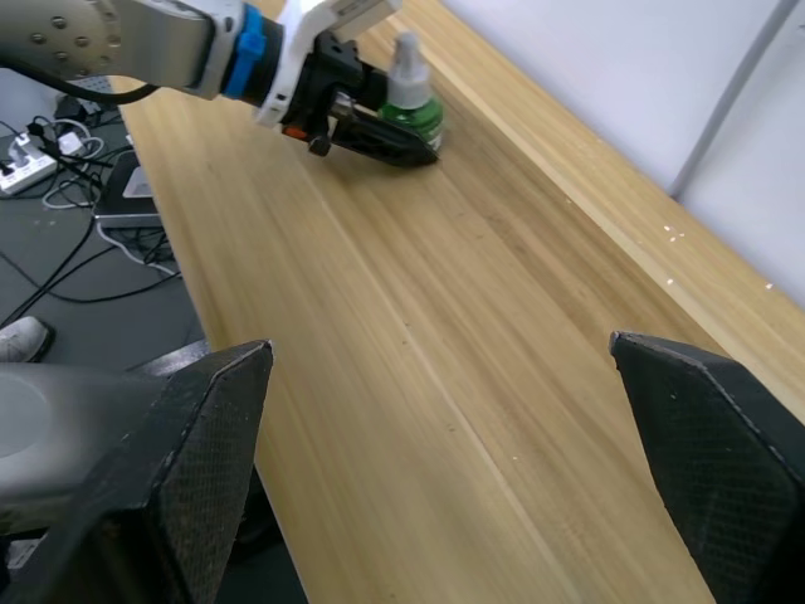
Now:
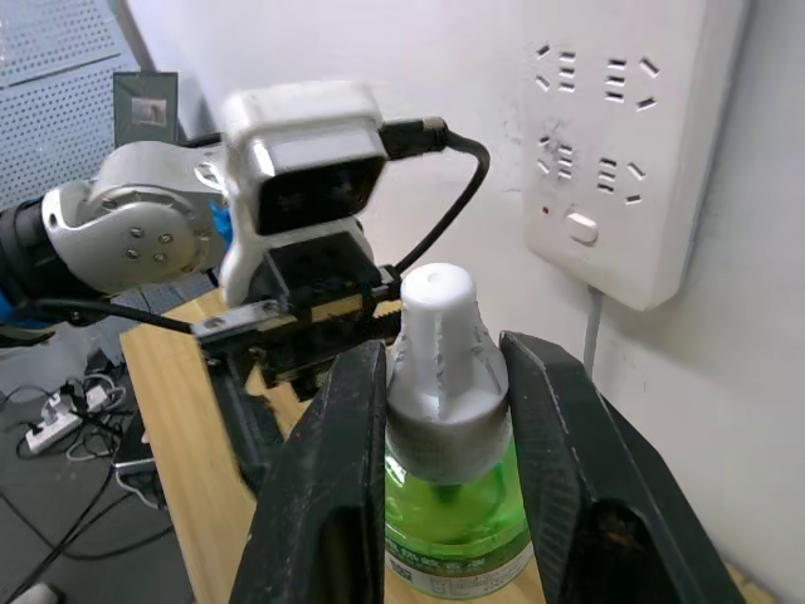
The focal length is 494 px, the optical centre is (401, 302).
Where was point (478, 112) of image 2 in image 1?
out of view
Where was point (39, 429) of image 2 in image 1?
[9, 170]
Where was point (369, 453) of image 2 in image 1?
on the gripper
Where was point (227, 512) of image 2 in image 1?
[231, 224]
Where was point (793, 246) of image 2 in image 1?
out of view
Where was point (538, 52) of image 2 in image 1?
out of view
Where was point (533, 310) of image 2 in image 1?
out of view
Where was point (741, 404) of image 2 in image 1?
out of view
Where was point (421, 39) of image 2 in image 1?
out of view
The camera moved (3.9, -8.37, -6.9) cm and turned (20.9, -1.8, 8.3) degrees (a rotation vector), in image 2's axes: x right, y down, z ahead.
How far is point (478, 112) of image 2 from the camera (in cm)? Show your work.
Same point in image 1: out of view, so can't triangulate
Estimated depth ≈ 31.0 cm
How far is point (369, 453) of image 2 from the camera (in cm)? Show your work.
Same point in image 1: it moves with the camera, so can't triangulate
Estimated depth ≈ 6.6 cm
